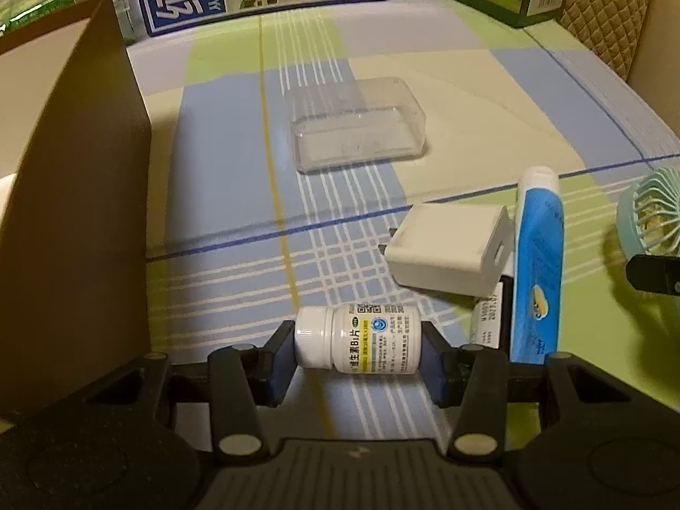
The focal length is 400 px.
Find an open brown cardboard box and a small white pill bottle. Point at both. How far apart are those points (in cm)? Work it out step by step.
Open brown cardboard box: pixel (72, 213), depth ≈ 12.2 cm
Small white pill bottle: pixel (358, 340), depth ≈ 13.3 cm
Gap in the image plane ≈ 11.6 cm
Depth gap = 13.3 - 12.2 = 1.1 cm
Distance = √(gap in the image plane² + depth gap²) = √(11.6² + 1.1²) = 11.7 cm
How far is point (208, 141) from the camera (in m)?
0.270
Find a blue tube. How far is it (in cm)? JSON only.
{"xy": [536, 267], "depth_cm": 19.4}
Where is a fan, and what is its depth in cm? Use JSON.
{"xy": [660, 218], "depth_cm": 18.3}
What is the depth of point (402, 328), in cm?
13.4
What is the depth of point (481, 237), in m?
0.177
